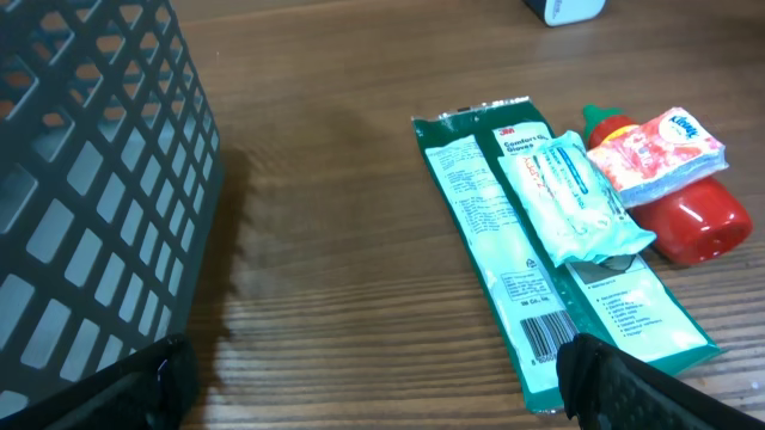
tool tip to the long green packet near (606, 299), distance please approx. 251 mm
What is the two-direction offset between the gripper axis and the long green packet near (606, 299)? right: 164 mm; down: 107 mm
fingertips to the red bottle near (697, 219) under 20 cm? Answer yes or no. no
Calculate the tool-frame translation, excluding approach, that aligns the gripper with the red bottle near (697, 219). right: 224 mm; down: 50 mm
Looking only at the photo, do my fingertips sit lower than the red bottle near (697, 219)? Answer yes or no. yes
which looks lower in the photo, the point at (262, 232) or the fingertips the fingertips
